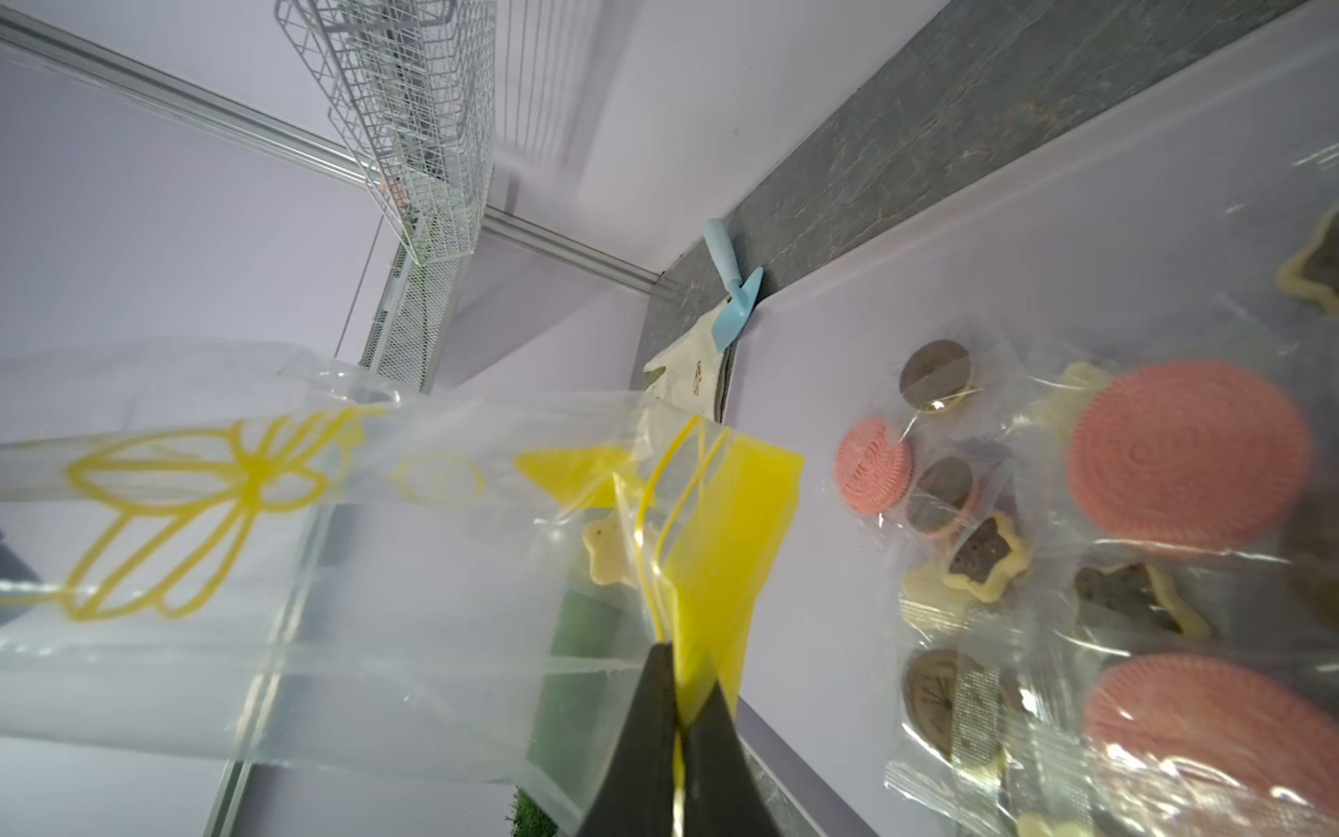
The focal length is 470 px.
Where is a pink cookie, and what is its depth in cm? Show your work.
Position in the image: (872, 472)
Edge pixels: (843, 439), (901, 497)
Apparent size = sqrt((901 - 843)^2 + (497 - 439)^2) = 82 px
Actual size ≈ 4.4 cm
Distance from the camera = focal length * actual size / apparent size = 470 * 4.4 / 82 = 25.2 cm
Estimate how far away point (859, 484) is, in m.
0.240
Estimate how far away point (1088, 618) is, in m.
0.142
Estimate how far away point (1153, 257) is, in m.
0.150
